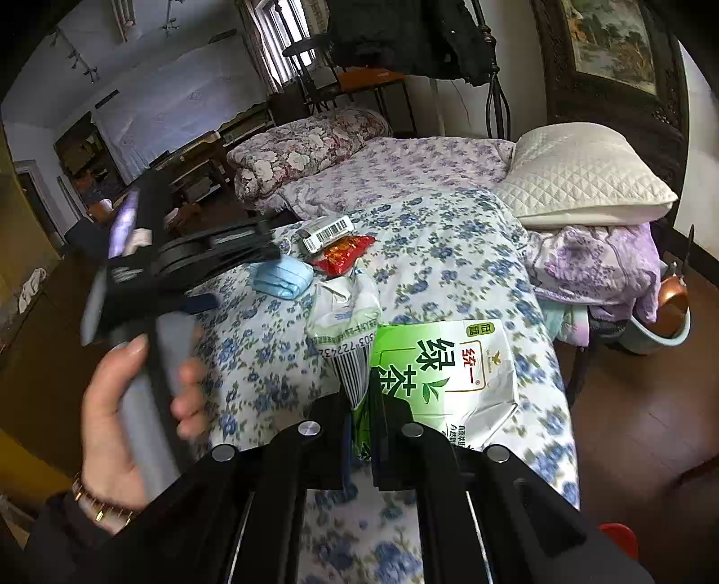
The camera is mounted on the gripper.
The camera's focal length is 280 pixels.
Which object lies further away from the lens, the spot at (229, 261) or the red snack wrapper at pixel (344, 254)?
the red snack wrapper at pixel (344, 254)

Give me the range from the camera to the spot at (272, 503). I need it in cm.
roughly 5.1 cm

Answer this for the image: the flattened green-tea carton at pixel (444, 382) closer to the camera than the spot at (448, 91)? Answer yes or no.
yes

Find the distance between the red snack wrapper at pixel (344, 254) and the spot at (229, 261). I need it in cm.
roughly 10.9 cm

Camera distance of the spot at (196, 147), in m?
roughly 1.361 m

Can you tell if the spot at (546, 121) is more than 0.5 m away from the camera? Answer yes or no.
yes

